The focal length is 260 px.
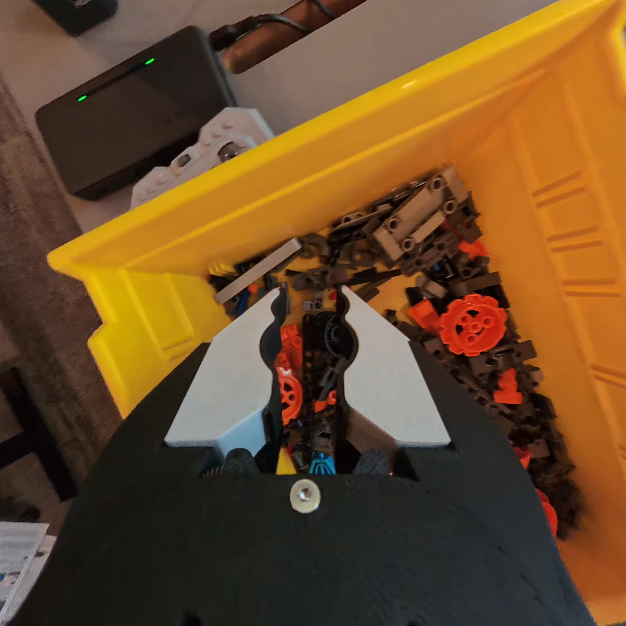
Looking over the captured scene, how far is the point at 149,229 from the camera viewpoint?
0.10 m

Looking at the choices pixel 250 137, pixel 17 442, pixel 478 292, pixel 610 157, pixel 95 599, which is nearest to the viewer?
pixel 95 599

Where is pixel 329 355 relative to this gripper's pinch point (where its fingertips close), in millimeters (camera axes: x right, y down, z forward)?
(12, 44, 32)

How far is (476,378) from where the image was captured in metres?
0.17

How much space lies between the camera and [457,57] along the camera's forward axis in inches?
3.18

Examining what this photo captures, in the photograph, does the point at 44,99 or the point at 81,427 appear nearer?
the point at 44,99

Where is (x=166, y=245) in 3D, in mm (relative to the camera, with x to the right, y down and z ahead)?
(-67, -31, 119)

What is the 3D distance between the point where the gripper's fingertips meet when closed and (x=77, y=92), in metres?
0.20

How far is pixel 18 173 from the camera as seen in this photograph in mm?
946

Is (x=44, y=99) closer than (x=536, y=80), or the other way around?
(x=536, y=80)

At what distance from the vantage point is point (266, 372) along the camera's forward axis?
8.2 cm

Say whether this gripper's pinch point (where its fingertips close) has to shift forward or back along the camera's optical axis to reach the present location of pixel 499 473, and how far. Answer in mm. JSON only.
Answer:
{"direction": "back", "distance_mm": 96}

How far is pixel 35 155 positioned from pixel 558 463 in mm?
1530

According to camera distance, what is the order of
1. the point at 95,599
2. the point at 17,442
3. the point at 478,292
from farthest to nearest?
1. the point at 17,442
2. the point at 478,292
3. the point at 95,599

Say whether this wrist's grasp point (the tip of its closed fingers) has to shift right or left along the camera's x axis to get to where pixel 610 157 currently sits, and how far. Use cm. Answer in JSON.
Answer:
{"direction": "right", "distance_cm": 11.0}

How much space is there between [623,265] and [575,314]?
35 mm

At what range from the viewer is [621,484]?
0.15 m

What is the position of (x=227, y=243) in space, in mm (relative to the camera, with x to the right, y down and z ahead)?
(-47, -38, 145)

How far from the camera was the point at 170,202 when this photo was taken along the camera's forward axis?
93 millimetres

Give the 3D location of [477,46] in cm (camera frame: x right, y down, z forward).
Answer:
(5.0, -8.1, 8.0)

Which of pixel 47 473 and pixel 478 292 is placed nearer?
pixel 478 292

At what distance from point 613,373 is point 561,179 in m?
0.10

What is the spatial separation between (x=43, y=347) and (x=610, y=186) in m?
1.48

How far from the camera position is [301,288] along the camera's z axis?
0.612ft

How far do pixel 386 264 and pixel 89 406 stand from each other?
1312 mm

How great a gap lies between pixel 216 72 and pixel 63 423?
55.33 inches

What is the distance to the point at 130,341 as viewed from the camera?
11.4 cm
